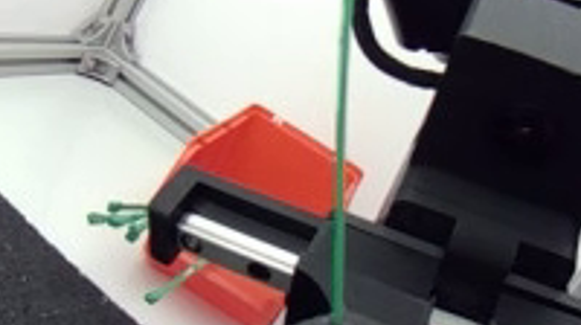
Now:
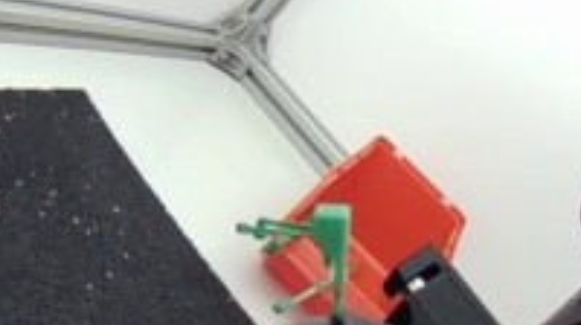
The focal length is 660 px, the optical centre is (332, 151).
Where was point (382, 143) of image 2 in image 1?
[256, 111]
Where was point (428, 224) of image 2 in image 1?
[319, 184]
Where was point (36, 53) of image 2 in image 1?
out of view
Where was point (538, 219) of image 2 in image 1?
hidden
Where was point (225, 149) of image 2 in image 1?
[97, 153]
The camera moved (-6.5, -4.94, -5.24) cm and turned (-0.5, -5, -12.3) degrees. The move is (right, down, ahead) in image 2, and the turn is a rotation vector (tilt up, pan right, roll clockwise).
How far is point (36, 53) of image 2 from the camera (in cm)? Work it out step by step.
In image 1: out of view, so can't triangulate
Estimated depth ≈ 62.4 cm
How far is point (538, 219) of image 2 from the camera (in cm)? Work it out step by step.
In image 1: hidden, so can't triangulate
Estimated depth ≈ 82.2 cm
